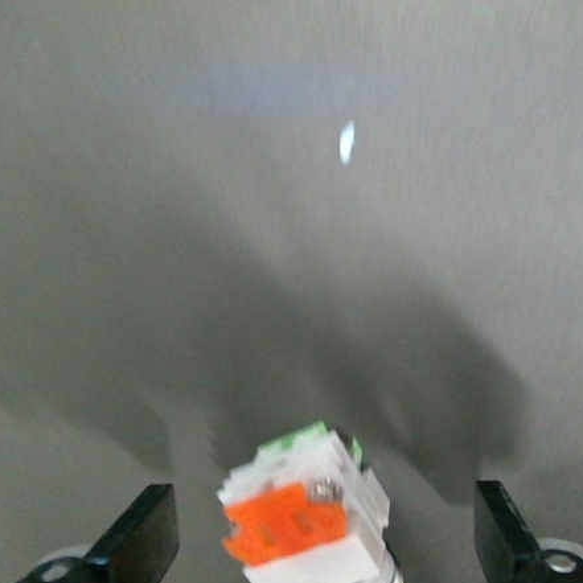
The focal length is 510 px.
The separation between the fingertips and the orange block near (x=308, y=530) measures 0.04 m.
